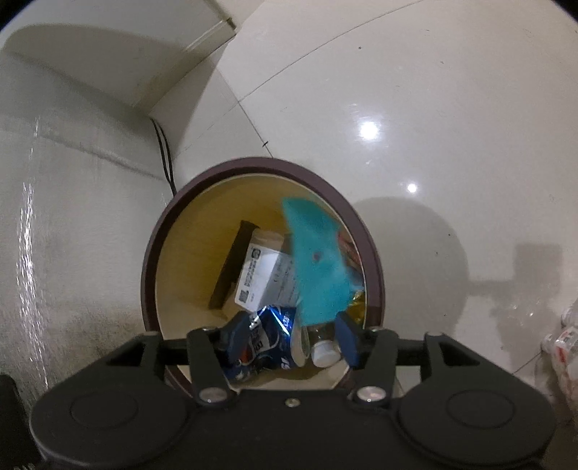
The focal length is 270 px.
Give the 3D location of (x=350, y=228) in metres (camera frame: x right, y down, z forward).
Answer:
(0.042, -0.017, 0.196)

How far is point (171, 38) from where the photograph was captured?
1.829ft

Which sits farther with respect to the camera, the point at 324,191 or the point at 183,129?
the point at 183,129

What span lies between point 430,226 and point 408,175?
96 millimetres

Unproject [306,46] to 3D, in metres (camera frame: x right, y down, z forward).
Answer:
(0.030, -0.519, 0.537)

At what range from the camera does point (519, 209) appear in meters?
0.343

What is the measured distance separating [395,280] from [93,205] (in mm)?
537

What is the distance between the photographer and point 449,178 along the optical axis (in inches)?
15.74

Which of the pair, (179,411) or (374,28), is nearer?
(179,411)

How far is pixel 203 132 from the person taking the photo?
0.620 m

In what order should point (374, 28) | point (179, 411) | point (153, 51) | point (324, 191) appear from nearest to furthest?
point (179, 411) → point (324, 191) → point (374, 28) → point (153, 51)

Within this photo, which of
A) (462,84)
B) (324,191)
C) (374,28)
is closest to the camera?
(324,191)

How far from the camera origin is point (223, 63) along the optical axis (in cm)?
63.6

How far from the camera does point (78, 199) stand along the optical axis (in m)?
0.340

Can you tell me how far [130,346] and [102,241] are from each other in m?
0.387

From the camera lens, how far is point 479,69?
374 millimetres

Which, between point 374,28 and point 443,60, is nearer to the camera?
point 443,60

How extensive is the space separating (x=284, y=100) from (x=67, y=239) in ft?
1.690

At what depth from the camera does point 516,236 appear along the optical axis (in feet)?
1.127

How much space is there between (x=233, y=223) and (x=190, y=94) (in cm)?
59.4

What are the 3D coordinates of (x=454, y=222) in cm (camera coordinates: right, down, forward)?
(26.7, -4.8, 39.3)

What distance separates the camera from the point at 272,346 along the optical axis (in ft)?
0.898

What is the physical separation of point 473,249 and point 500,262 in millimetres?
57
